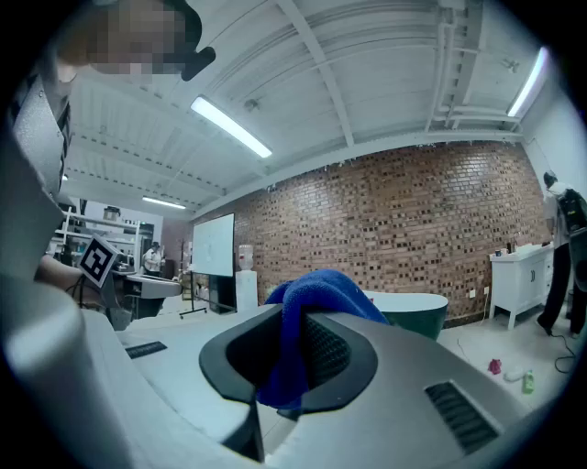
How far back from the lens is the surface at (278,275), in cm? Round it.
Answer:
I'd say 254 centimetres.
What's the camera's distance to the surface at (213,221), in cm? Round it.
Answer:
I'd say 239 centimetres.
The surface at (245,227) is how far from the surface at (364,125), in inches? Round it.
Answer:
It comes to 127 inches.
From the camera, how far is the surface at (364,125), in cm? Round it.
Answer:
It's roughly 186 centimetres from the lens.
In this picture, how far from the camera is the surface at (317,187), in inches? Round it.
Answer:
About 93 inches.
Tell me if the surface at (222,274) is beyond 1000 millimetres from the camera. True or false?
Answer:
True
